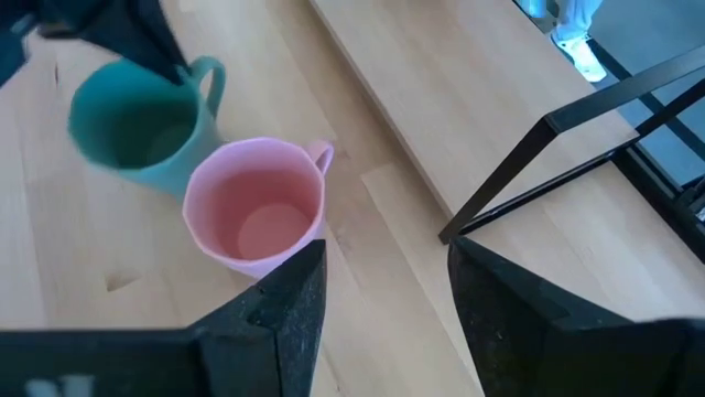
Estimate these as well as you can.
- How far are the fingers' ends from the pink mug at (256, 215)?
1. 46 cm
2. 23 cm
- 2.
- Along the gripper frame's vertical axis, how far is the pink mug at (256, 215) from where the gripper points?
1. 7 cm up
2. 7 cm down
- 2.
